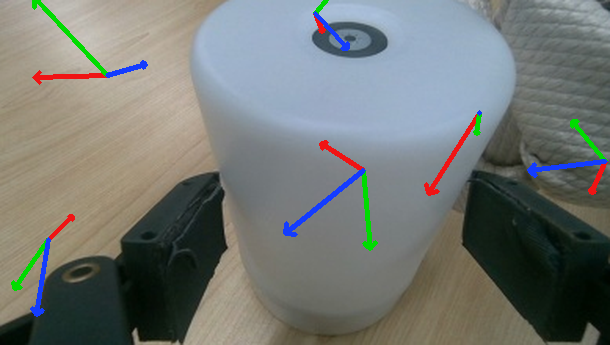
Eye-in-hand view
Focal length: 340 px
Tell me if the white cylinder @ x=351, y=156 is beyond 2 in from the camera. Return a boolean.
True

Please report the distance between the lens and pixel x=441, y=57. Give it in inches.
2.9

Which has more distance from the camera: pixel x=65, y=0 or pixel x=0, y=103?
pixel x=65, y=0

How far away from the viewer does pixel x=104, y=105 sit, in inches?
9.8

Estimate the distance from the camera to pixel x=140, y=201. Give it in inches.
7.6

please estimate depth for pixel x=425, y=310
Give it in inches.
6.1

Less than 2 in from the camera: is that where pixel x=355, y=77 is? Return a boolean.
False

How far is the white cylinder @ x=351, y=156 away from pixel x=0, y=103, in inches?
11.7

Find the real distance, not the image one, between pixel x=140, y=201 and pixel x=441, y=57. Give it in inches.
7.0

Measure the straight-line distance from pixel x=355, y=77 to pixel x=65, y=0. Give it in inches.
16.7

